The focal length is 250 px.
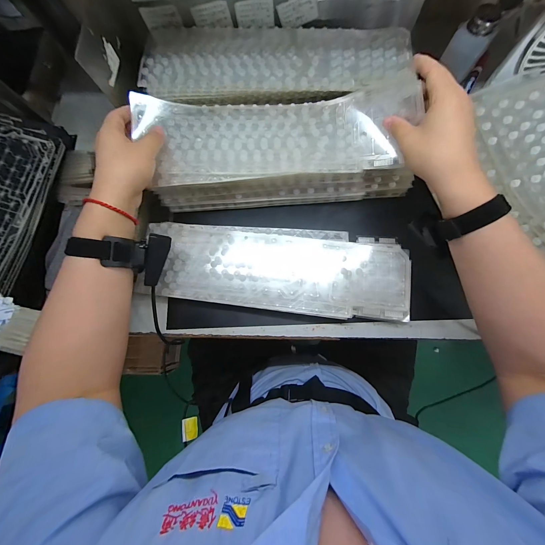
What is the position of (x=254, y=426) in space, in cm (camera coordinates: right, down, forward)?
(-1.9, 16.8, 28.0)

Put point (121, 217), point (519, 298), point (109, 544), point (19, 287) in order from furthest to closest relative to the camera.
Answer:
point (19, 287) → point (121, 217) → point (519, 298) → point (109, 544)

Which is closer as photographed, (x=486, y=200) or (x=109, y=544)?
(x=109, y=544)

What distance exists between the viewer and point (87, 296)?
0.949 feet

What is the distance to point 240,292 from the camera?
1.264 feet

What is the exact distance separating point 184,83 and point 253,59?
0.11 meters

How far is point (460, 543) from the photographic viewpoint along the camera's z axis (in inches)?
6.87

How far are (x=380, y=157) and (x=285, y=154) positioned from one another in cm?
13.1

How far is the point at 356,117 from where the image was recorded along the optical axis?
0.35 m

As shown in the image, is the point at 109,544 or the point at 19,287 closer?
the point at 109,544

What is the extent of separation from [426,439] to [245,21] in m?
0.67

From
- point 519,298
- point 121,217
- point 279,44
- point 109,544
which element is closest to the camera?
point 109,544

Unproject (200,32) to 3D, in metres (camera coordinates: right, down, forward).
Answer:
(-0.117, -0.398, 0.418)

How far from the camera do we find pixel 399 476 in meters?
0.22

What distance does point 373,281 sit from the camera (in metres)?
0.37

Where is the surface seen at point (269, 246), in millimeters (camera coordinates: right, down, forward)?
(-3, -41, 393)

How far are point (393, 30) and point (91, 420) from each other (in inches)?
25.61

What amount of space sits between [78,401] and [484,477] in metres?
0.41

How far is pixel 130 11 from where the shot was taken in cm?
43.1

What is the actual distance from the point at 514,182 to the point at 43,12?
92.4 cm

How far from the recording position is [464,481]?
22.8cm

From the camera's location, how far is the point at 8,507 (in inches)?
7.70

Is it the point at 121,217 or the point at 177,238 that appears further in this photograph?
the point at 177,238
